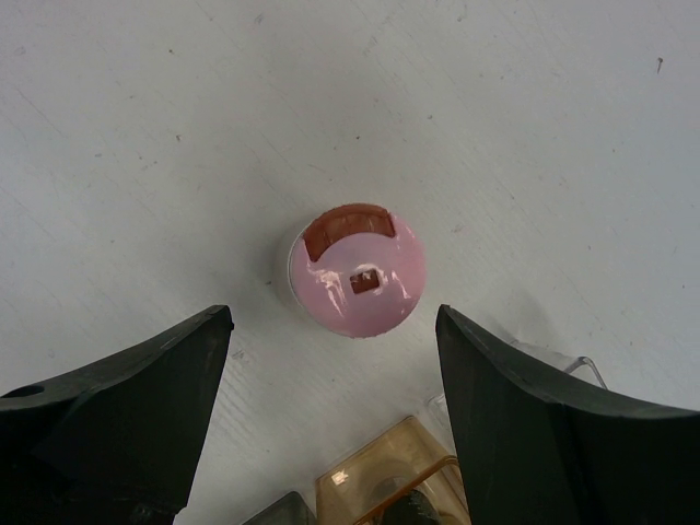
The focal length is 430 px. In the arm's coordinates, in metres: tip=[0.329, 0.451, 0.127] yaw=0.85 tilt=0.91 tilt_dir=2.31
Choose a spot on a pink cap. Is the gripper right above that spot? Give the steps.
Pink cap: at (352, 270)
Spot straight below the gripper: (332, 316)
Error right in the picture ≈ 0.005 m
Error up in the picture ≈ 0.017 m
Picture right, in the arm's axes = (cos(yaw), sin(yaw)) = (cos(0.85), sin(0.85)) = (0.660, 0.751)
Picture up, in the arm's axes = (-sin(yaw), cos(yaw)) = (-0.751, 0.660)
Move = error right · picture right + error up · picture up = 0.005 · (0.660, 0.751) + 0.017 · (-0.751, 0.660) = (-0.009, 0.015) m
Goal = tip + move = (0.329, 0.451) + (-0.009, 0.015) = (0.320, 0.466) m
Distance to move = √((-0.009)² + 0.015²) = 0.017 m
Lined up (within 0.02 m)? 0.017 < 0.02, so yes
